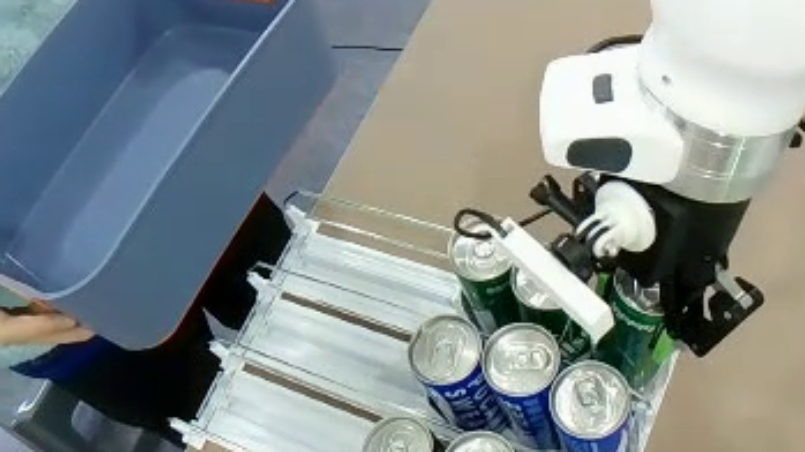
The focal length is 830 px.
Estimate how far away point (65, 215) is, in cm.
60.5
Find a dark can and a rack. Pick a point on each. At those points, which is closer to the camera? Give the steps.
Dark can: pixel (520, 360), depth ≈ 53.5 cm
Rack: pixel (314, 367), depth ≈ 72.7 cm
Comparison: 53.5 < 72.7
Answer: dark can
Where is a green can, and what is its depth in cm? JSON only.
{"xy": [637, 344], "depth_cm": 55.6}
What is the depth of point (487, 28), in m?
0.84
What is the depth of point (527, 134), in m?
0.77
